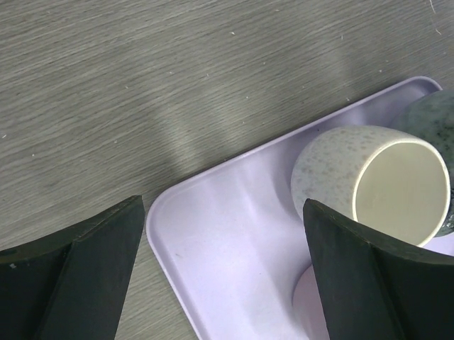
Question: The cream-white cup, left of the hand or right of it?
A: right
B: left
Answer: A

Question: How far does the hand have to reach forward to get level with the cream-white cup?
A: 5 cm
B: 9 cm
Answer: A

